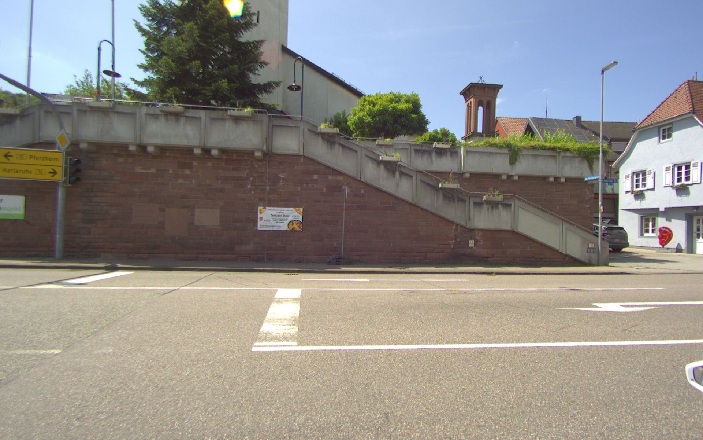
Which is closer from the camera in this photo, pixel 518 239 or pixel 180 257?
pixel 180 257

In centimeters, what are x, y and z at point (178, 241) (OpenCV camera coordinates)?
(-661, 70, 1356)

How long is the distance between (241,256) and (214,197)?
238cm

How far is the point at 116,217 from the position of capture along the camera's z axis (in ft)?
43.3

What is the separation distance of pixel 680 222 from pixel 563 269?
14138mm

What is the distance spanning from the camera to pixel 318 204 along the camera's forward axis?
1424cm

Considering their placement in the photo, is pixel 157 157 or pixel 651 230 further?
pixel 651 230

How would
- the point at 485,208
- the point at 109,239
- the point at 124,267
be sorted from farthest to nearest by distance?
the point at 485,208, the point at 109,239, the point at 124,267

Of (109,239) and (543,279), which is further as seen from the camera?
(109,239)

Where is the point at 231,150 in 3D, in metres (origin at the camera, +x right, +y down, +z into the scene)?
(-4.68, -2.65, 13.79)

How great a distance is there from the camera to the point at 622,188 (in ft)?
81.3

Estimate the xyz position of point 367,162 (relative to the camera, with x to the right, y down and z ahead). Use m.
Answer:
(0.51, -2.30, 14.34)

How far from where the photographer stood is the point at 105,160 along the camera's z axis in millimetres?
13187

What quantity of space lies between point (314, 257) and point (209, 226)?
4.14 metres

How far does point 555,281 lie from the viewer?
10262 millimetres

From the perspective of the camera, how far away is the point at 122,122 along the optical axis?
1267 cm

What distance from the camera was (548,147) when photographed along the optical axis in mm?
18123

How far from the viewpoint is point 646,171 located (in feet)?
75.7

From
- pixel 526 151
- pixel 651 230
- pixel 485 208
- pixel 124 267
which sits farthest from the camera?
pixel 651 230

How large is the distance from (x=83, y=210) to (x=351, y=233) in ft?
32.3

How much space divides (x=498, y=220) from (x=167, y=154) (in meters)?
13.3

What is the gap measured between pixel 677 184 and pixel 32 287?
28948mm

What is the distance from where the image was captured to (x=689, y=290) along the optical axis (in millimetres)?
8622
